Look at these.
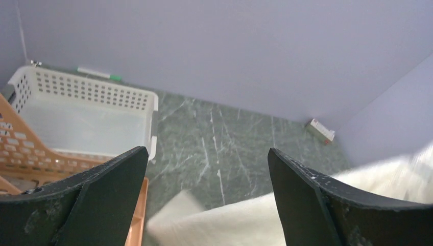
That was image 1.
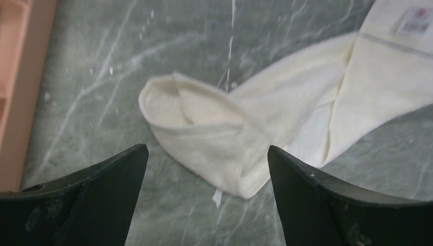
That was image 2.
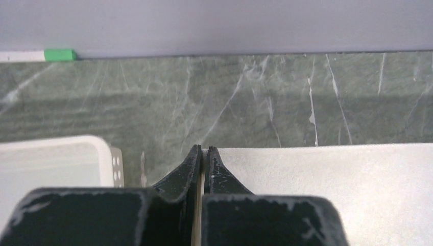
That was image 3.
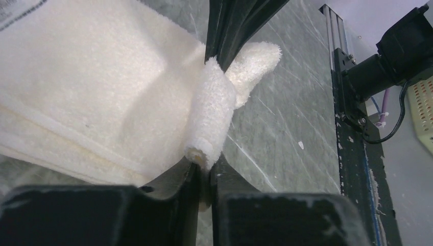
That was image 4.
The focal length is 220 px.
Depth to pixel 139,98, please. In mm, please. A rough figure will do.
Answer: 163mm
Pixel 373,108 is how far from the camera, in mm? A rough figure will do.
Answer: 447mm
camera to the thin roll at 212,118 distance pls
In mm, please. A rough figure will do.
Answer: 126mm
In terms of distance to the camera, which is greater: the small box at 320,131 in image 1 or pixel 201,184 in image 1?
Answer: the small box at 320,131 in image 1
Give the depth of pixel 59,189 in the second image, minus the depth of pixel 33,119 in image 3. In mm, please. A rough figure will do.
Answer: -178mm
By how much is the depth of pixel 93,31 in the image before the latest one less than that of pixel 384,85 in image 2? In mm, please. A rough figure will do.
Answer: 83mm
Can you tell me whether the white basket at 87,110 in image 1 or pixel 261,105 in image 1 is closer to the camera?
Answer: the white basket at 87,110 in image 1
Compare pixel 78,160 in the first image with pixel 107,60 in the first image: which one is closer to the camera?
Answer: pixel 78,160 in the first image
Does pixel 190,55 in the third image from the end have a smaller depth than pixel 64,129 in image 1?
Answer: yes
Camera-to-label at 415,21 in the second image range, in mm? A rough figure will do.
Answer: 278mm
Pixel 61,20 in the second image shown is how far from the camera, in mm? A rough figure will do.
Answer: 228mm
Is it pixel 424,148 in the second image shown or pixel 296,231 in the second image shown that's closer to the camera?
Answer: pixel 296,231 in the second image shown
